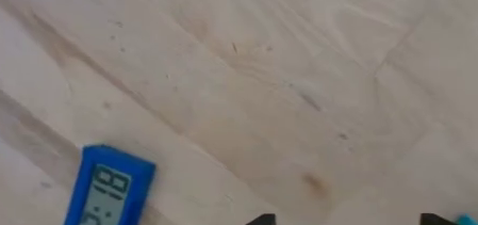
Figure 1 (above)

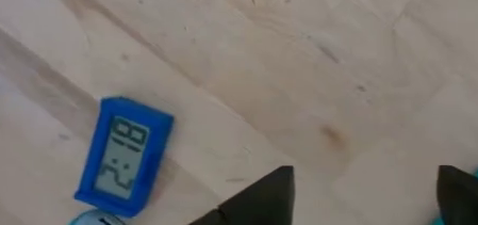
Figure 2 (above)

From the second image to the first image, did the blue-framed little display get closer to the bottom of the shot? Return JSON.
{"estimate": "yes"}
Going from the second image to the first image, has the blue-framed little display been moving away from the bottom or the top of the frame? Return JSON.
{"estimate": "the top"}
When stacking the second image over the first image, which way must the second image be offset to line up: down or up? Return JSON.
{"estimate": "down"}
